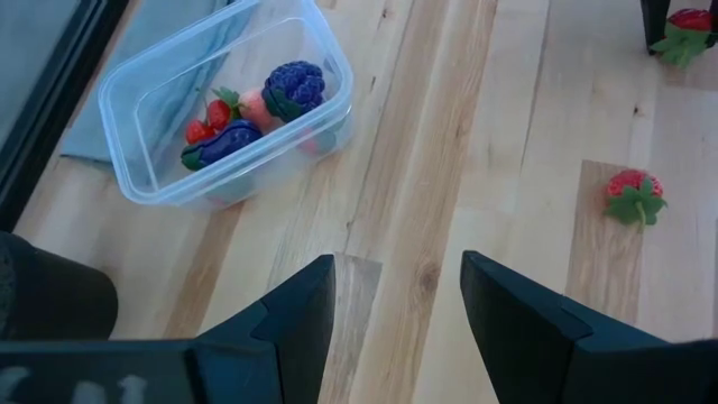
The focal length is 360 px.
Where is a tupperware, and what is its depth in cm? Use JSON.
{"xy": [177, 61], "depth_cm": 28.5}
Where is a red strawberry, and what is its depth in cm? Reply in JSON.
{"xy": [634, 190], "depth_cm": 24.0}
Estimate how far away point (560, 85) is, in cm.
30.0
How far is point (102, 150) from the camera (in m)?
0.330
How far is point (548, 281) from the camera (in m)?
0.260
